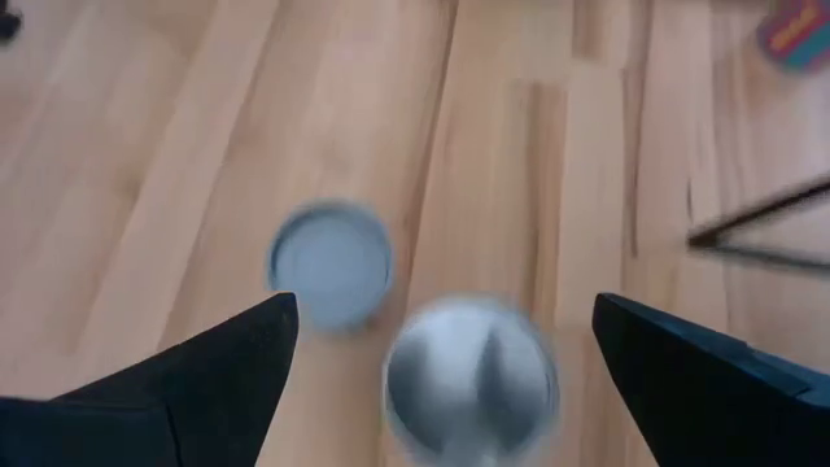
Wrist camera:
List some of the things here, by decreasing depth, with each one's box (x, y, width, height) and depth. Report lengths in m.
- black object: [687, 175, 143, 99]; 0.283 m
- black metal rod: [687, 174, 143, 74]; 0.274 m
- gray round lid: [268, 201, 125, 130]; 0.213 m

